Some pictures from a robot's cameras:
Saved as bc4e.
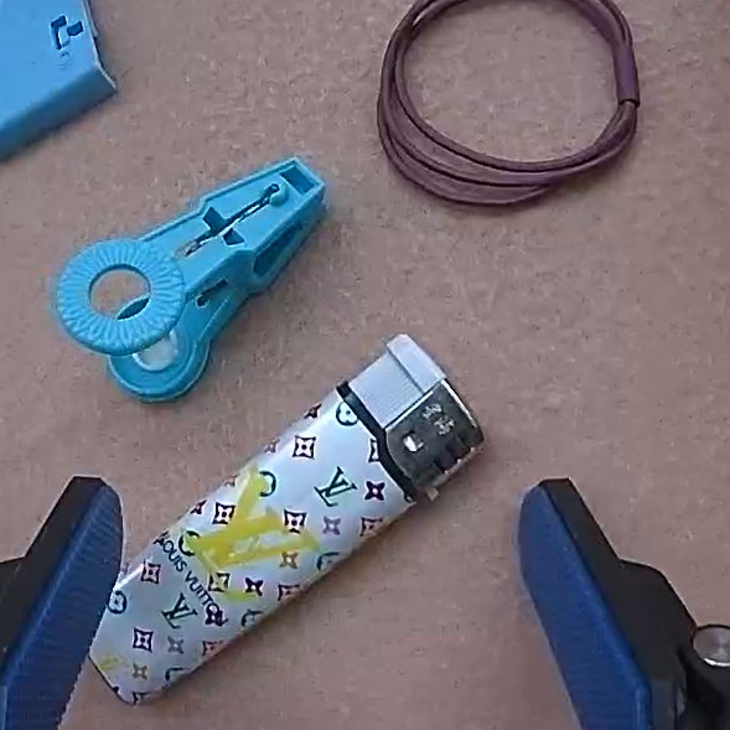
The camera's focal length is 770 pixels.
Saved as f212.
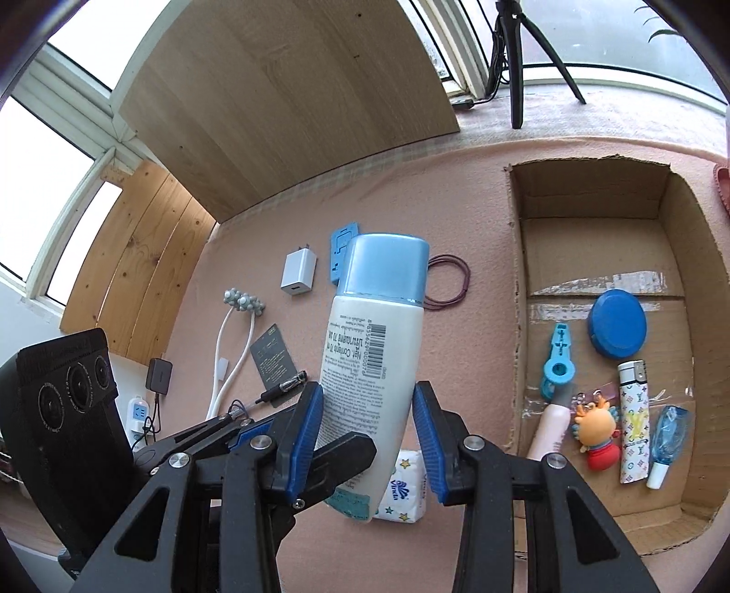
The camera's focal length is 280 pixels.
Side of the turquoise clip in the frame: right.
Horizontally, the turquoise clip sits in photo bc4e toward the left.
